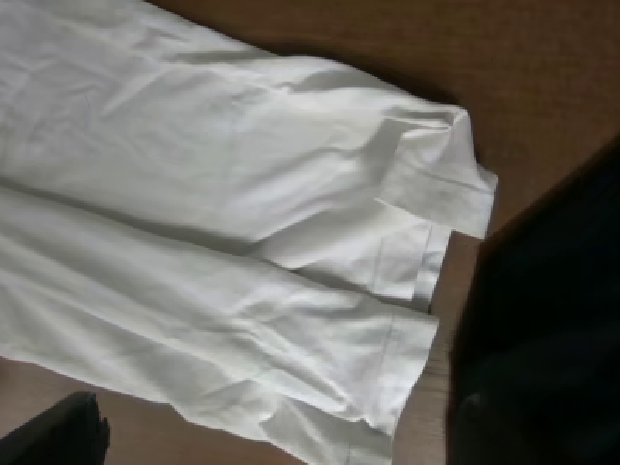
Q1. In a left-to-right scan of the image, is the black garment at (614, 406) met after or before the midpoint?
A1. after

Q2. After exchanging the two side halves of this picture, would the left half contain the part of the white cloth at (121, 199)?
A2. no

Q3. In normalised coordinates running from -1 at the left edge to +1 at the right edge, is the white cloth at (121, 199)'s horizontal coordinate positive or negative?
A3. negative

